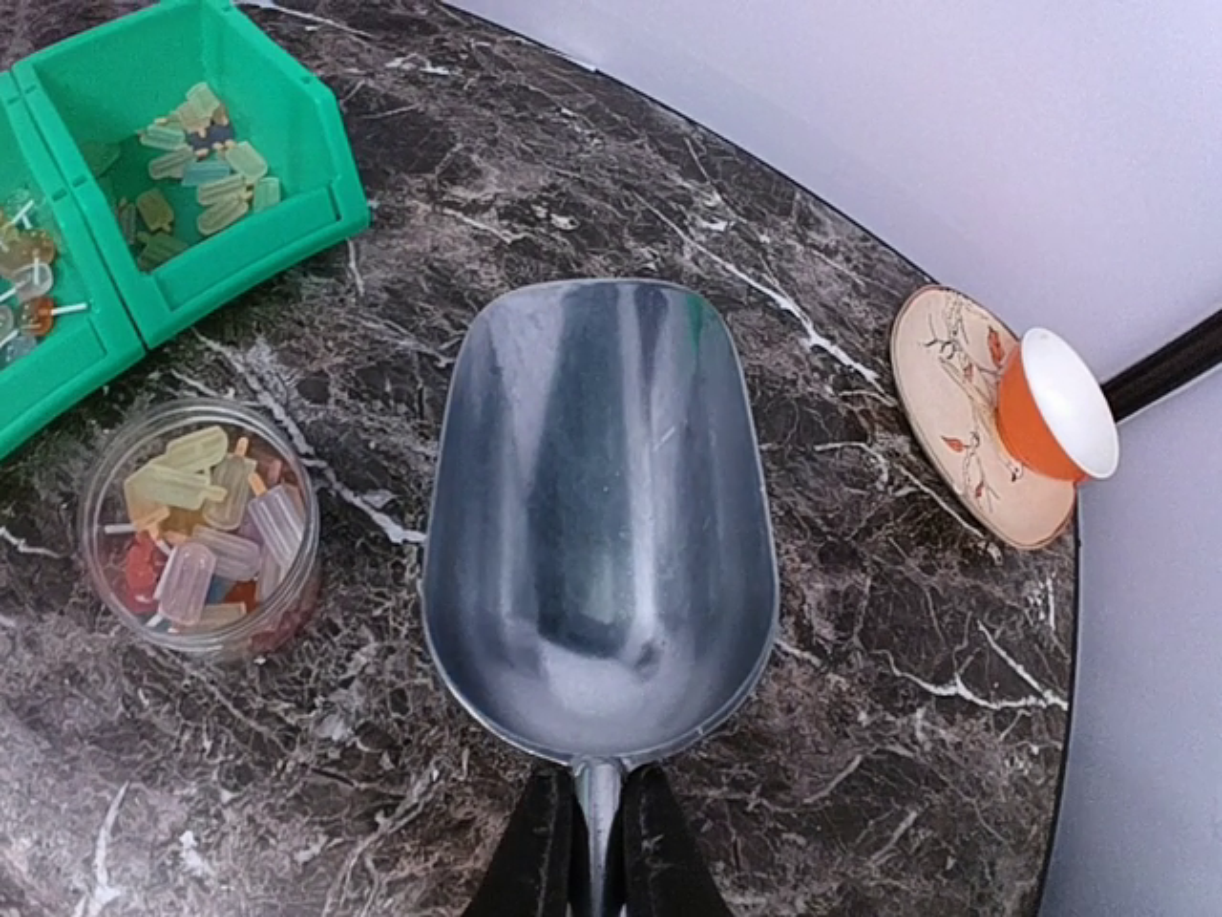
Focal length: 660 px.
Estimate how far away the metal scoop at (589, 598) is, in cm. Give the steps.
Real size ~ 5.5 cm
Edge pixels: (424, 598), (778, 598)
Size in the image = 778 - 424 = 354 px
Distance = focal length * real size / size in the image = 660 * 5.5 / 354 = 10.3 cm
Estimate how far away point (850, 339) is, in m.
0.41
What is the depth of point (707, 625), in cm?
10.1
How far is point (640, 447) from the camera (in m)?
0.12
